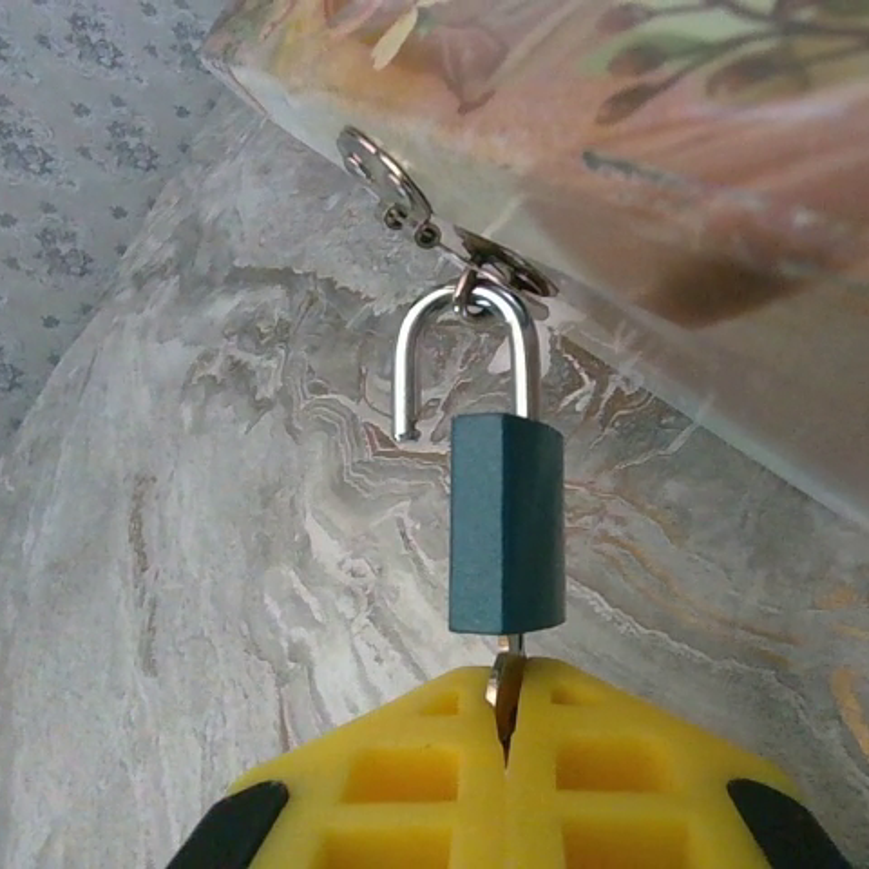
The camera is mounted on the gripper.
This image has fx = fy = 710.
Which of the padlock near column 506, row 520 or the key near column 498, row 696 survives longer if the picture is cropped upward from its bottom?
The padlock
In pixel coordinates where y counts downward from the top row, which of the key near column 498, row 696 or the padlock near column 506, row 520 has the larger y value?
The key
